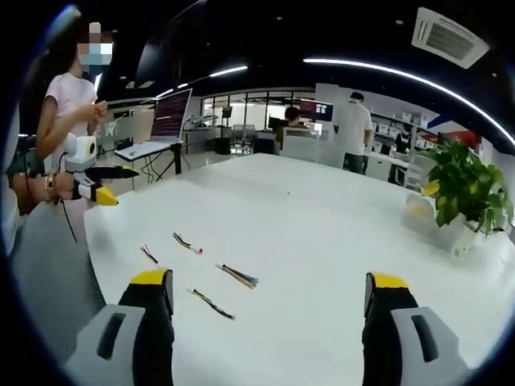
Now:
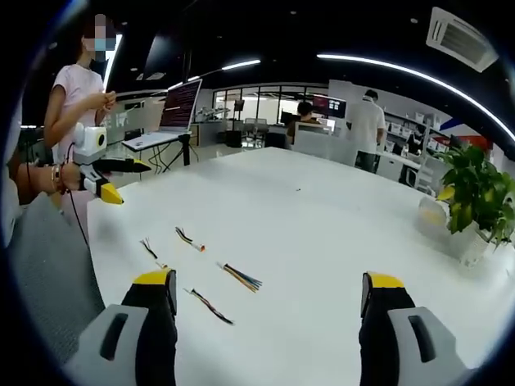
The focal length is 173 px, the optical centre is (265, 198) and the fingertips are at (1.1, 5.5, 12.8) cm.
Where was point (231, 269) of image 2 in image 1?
[229, 269]
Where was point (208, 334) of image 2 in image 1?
[210, 330]
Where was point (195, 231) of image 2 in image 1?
[192, 236]
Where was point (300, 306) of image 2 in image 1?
[296, 300]
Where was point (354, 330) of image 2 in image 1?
[357, 329]
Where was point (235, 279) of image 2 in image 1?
[233, 278]
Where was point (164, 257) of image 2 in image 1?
[164, 261]
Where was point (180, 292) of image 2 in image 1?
[178, 292]
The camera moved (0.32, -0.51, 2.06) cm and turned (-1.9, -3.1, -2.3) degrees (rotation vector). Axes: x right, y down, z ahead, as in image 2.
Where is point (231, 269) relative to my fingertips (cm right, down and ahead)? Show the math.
In image 1: (229, 269)
Lens distortion: small
Corrected for the turn = (229, 269) rotated by (1.9, 3.1, 2.3) degrees = (236, 260)
Shift in y = 260 − 269 = -9 px, too small to triangulate
Depth ≈ 25.7 cm
Right of the camera ≈ -5.5 cm
Down from the camera ≈ 11.4 cm
Offset = (right, down, depth) − fingertips = (-5.5, 11.4, 25.7) − (1.1, 5.5, 12.8) = (-6.6, 5.9, 12.9) cm
Is that point where the fingertips would close? no
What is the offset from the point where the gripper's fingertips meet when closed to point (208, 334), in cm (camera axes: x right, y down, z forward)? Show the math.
In image 1: (210, 330)
Lens distortion: too large to triangulate
Depth ≈ 15.3 cm
Right of the camera ≈ -7.0 cm
Down from the camera ≈ 16.6 cm
Offset = (right, down, depth) − fingertips = (-7.0, 16.6, 15.3) − (1.1, 5.5, 12.8) = (-8.1, 11.1, 2.5) cm
Is that point where the fingertips would close? no
